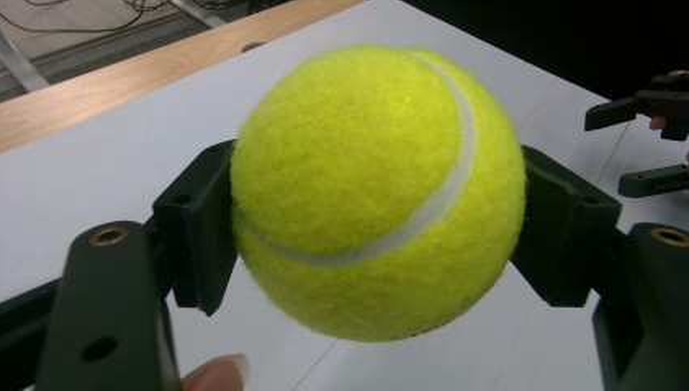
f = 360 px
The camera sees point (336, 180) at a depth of 6.4 centimeters.
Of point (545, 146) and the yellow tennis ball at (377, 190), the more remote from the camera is point (545, 146).
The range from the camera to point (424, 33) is 51.2 centimeters.
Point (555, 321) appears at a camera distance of 25.9 centimeters.
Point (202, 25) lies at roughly 177.8 centimeters from the camera.
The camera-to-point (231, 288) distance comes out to 24.1 centimeters.
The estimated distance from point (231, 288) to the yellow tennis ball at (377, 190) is 20.7 centimeters.
